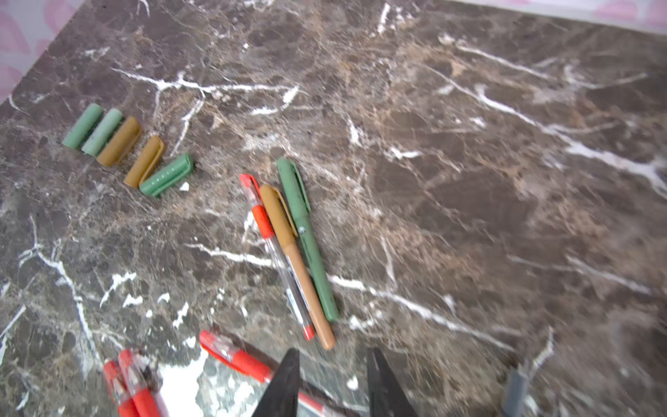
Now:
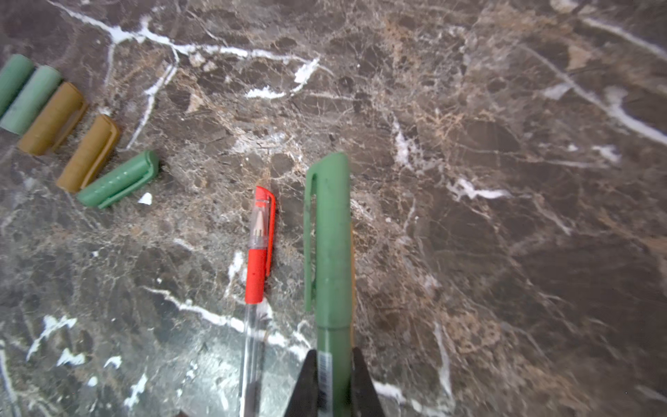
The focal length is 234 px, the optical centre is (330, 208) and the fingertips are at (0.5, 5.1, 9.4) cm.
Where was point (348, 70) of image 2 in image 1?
[317, 91]
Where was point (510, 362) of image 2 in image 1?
[430, 254]
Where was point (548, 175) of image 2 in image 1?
[445, 139]
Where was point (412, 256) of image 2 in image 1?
[364, 198]
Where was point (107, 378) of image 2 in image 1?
[159, 310]
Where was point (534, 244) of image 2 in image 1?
[439, 180]
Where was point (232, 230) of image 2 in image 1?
[245, 198]
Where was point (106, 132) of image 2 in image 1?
[157, 146]
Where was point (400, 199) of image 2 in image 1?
[355, 165]
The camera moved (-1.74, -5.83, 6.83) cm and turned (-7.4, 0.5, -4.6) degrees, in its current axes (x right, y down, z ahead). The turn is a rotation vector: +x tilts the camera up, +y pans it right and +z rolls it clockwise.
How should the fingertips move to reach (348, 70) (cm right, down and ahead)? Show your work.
Same point in image 1: (317, 91)
Lens distortion: small
Without the rotation = (317, 91) rotated by (7.4, -0.5, 4.6) degrees = (325, 50)
Disparity in x = 325 - 348 = -23 px
Pixels from centre = 325 - 330 = -5 px
Depth = (focal length * move right - pixels from centre * move ahead) / disparity = (234 * (-1.74) - (-5) * 6.83) / (-23) = (-407.16 - (-34.15)) / (-23) = -373.01 / (-23) = 16.2 cm
Right of the camera ~ 1.2 cm
Down from the camera ~ -8.9 cm
From the fingertips = (right, down, depth) - fingertips = (1.2, -8.9, 16.2) - (0.5, 5.1, 9.4) = (0.7, -14.0, 6.8) cm
Between the fingers? no
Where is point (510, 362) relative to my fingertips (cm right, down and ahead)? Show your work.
Same point in image 1: (430, 254)
Lens distortion: small
Without the rotation = (430, 254) rotated by (7.4, -0.5, 4.6) degrees = (423, 231)
Disparity in y = 231 - 362 = -131 px
Pixels from centre = 231 - 208 = 23 px
Depth = (focal length * move down - pixels from centre * move ahead) / disparity = (234 * (-5.83) - 23 * 6.83) / (-131) = (-1364.22 - 157.09) / (-131) = -1521.31 / (-131) = 11.6 cm
Right of the camera ~ 9.0 cm
Down from the camera ~ 7.1 cm
From the fingertips = (right, down, depth) - fingertips = (9.0, 7.1, 11.6) - (0.5, 5.1, 9.4) = (8.5, 2.0, 2.2) cm
Between the fingers? no
